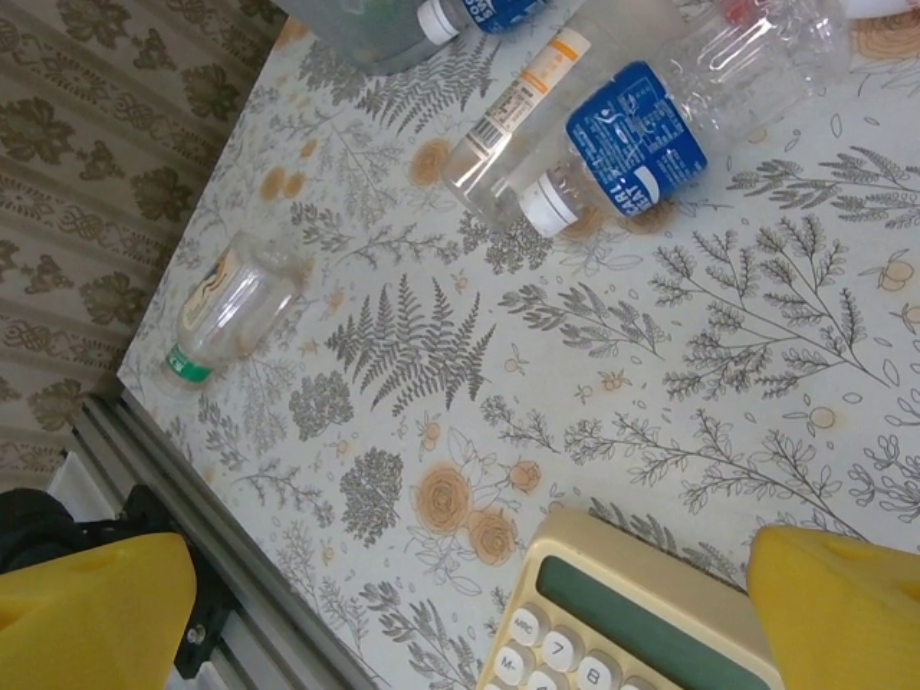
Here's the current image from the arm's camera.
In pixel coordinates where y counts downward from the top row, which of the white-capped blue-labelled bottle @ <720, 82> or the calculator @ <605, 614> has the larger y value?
The calculator.
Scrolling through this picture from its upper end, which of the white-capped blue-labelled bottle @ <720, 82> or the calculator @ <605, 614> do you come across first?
The white-capped blue-labelled bottle.
